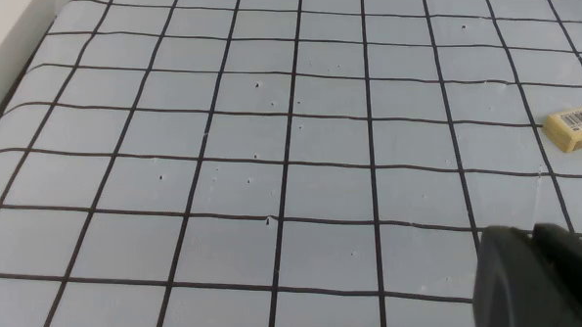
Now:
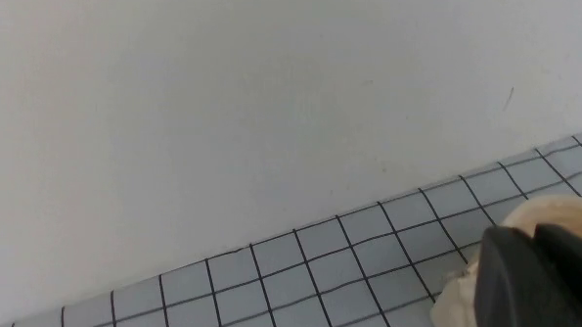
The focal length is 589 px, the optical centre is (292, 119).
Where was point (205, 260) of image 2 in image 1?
out of view
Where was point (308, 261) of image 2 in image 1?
out of view
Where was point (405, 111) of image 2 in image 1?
out of view
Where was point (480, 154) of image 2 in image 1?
out of view
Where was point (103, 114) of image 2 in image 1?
out of view
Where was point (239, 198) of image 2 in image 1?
out of view
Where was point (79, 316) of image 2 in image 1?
out of view
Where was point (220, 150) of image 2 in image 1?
out of view
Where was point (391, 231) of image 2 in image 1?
out of view
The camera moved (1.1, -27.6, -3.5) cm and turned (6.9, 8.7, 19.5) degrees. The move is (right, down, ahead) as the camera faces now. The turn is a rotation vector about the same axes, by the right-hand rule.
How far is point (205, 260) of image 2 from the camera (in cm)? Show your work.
In image 1: out of view, so can't triangulate
Estimated depth ≈ 64.7 cm
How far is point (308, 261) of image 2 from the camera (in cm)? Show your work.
In image 1: out of view, so can't triangulate
Estimated depth ≈ 62.2 cm
